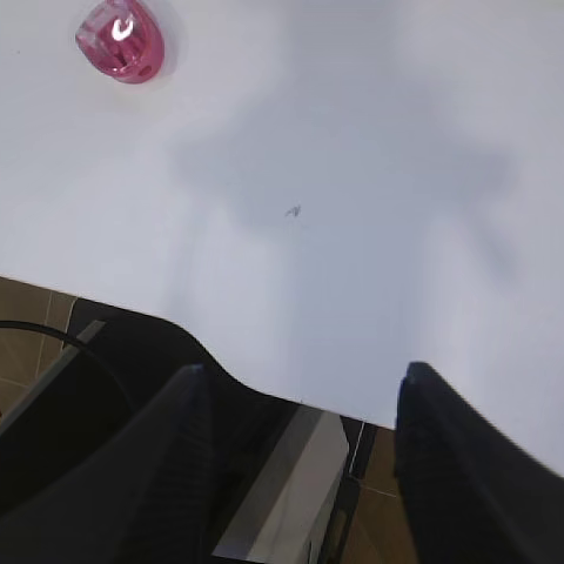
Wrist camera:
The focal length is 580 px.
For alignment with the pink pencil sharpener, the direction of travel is left.
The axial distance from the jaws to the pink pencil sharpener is 21 cm.
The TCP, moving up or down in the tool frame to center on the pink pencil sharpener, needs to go 5 cm up.
